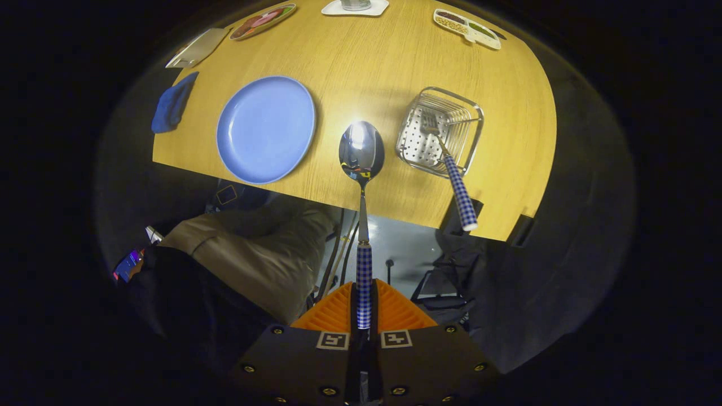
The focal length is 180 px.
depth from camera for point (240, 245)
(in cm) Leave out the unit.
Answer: 28.8
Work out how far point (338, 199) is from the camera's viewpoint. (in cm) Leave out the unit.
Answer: 29.4
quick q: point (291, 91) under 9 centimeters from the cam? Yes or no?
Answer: no
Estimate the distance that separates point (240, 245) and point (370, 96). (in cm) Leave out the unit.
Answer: 36.9
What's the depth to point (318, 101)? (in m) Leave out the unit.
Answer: 0.236
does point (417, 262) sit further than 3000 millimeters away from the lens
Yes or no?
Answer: no
